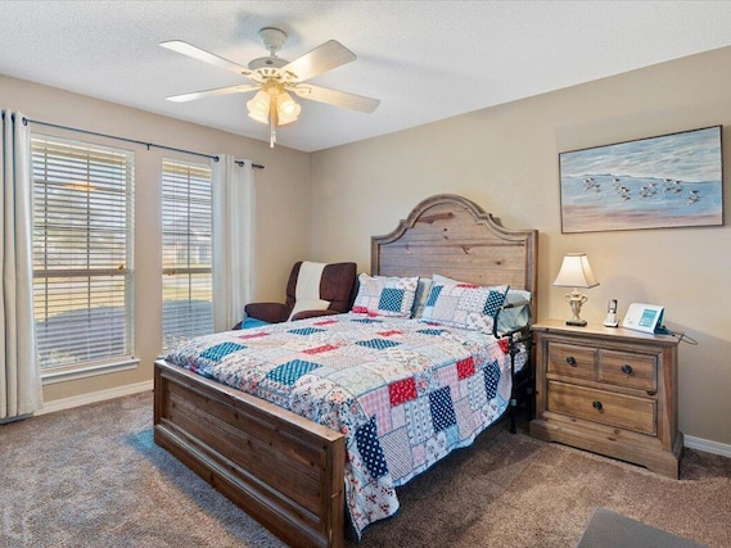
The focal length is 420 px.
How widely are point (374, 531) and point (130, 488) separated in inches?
51.0

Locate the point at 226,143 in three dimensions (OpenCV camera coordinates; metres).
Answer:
(-1.42, -1.34, 4.30)

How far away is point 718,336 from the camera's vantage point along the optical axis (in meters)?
2.55

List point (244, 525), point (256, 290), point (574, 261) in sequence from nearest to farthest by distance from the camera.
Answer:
point (244, 525) → point (574, 261) → point (256, 290)

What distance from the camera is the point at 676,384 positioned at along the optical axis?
2399 millimetres

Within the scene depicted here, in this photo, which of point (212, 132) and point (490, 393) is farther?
point (212, 132)

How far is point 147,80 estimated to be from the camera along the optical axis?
3.06 metres

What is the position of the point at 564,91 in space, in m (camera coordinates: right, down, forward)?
(1.50, -1.38, 3.14)

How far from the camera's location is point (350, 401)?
5.55ft

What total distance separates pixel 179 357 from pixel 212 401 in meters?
0.48

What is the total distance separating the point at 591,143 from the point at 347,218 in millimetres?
2540

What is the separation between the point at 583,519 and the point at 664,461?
752 millimetres

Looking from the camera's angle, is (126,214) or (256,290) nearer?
(126,214)

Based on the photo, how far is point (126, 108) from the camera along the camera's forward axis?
3.59 meters

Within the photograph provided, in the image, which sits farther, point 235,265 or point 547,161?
point 235,265

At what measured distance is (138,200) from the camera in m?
3.68

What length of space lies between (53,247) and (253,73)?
2203 mm

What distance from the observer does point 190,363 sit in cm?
246

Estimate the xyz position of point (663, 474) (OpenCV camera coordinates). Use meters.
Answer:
(1.65, 1.11, 2.29)

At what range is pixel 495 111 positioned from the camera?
351 cm

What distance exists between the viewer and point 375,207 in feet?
14.6

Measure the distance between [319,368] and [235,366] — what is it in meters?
0.49

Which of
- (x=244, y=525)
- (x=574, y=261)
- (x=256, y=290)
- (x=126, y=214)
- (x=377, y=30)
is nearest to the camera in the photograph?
(x=244, y=525)
